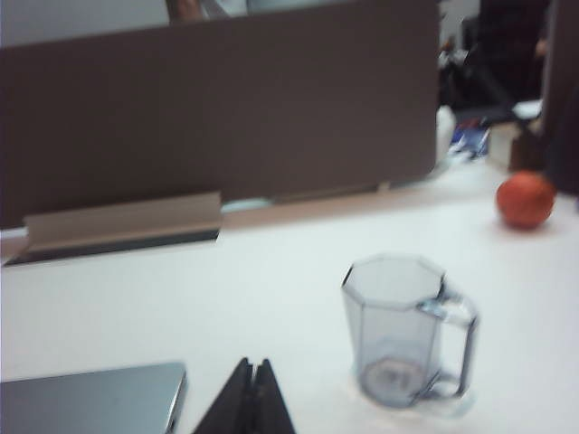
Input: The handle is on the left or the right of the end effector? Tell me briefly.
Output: The handle? right.
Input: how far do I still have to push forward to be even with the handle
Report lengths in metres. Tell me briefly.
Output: Approx. 0.160 m.
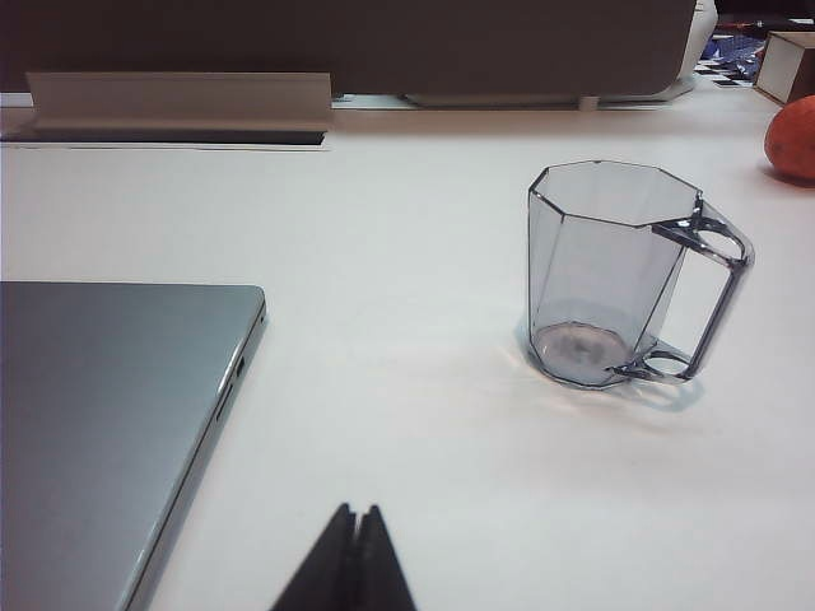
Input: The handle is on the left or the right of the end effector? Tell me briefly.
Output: The handle? right.
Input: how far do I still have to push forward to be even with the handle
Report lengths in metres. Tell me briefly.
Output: Approx. 0.183 m.
